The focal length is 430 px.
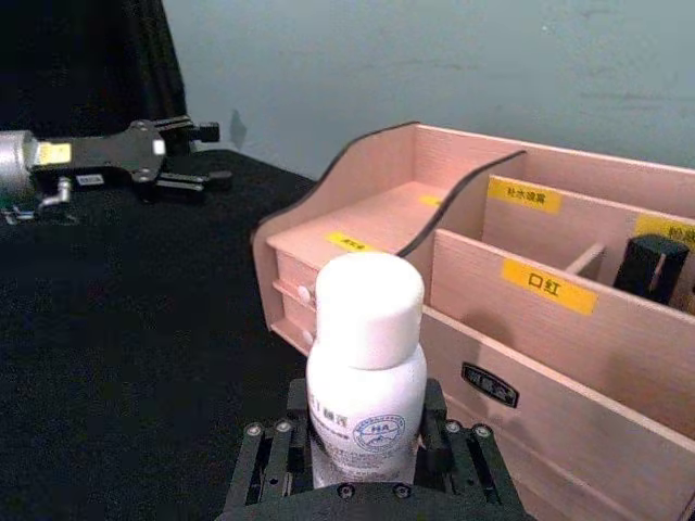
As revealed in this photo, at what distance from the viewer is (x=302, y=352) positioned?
325 millimetres

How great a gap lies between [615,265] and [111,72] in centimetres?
93.4

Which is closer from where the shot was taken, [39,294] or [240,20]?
[39,294]

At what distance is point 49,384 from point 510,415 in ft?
1.03

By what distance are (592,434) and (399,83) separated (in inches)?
16.80

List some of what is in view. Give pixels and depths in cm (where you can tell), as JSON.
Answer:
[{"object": "white bottle", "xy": [366, 370], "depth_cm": 12.6}, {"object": "box", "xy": [543, 359]}, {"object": "dark block", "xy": [648, 272], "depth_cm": 20.5}]

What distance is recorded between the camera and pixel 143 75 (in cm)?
86.5

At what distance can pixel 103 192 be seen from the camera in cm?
68.5

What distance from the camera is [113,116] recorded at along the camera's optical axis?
863mm

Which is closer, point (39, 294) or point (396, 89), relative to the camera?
point (39, 294)

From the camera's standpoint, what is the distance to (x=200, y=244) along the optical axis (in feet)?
1.64

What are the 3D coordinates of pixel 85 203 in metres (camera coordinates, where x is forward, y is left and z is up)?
(0.643, 0.394, 0.087)

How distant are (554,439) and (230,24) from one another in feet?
2.49

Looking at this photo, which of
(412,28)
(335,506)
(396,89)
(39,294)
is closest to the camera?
(335,506)

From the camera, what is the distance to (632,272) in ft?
0.70

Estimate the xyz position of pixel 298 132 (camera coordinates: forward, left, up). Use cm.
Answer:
(68.1, 7.5, 20.4)

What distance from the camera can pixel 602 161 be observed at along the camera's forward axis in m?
0.28

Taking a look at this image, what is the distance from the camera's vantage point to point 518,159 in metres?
0.32
